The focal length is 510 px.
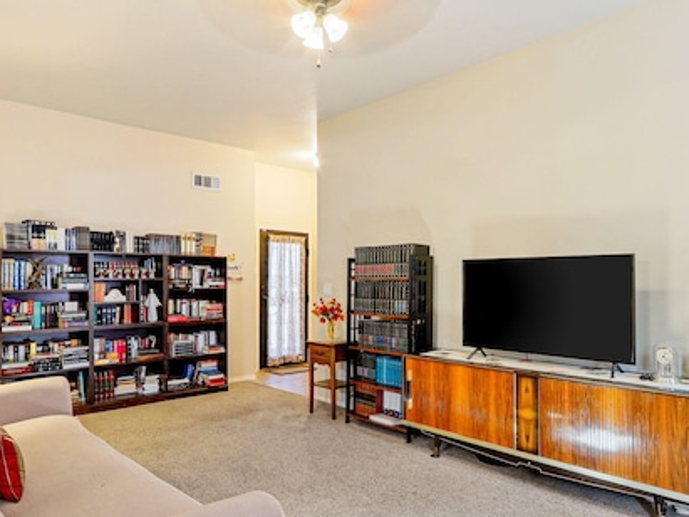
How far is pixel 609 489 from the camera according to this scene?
3015 mm

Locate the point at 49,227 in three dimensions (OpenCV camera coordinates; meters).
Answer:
(-2.88, -0.30, 4.90)

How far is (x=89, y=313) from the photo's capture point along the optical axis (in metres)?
4.98

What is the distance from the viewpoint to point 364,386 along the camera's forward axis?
4.59 meters

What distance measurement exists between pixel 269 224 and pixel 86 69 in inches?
143

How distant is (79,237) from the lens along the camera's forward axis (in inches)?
197

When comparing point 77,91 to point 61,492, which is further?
point 77,91

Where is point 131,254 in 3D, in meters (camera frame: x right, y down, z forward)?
(-2.24, -0.04, 5.30)

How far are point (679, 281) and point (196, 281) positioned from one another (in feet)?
15.2

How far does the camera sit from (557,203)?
3.67 meters

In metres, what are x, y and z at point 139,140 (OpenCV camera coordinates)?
(-2.33, -1.34, 5.76)

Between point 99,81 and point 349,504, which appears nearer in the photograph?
point 349,504

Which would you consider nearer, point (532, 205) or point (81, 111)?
point (532, 205)

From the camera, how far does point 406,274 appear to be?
4271 millimetres

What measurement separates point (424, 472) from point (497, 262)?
155 centimetres

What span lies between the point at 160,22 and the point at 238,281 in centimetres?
366

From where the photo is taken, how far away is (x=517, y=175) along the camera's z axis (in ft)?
12.8

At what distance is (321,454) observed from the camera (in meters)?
3.83

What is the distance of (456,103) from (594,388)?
249cm

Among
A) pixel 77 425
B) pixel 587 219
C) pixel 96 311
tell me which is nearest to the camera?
pixel 77 425

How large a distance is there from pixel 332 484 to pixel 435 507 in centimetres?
68

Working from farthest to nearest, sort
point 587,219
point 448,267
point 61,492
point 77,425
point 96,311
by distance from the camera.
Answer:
point 96,311 → point 448,267 → point 587,219 → point 77,425 → point 61,492

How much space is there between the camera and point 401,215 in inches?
188
